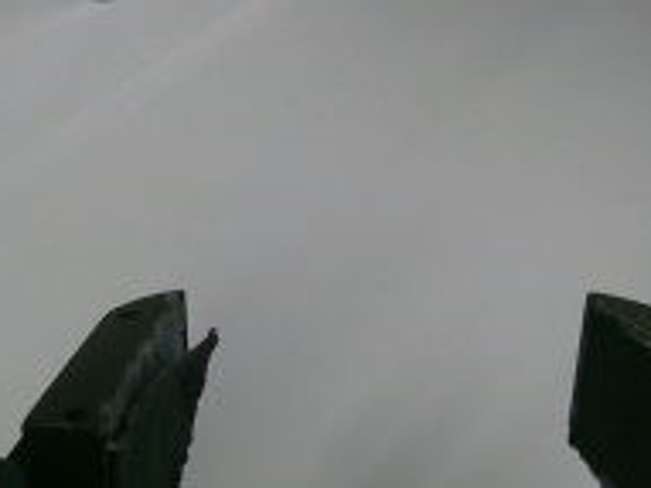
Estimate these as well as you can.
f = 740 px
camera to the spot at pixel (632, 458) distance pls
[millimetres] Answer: Approximately 86 mm.
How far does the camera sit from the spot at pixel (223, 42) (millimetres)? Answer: Approximately 271 mm.
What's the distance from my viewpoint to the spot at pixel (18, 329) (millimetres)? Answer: Approximately 199 mm.
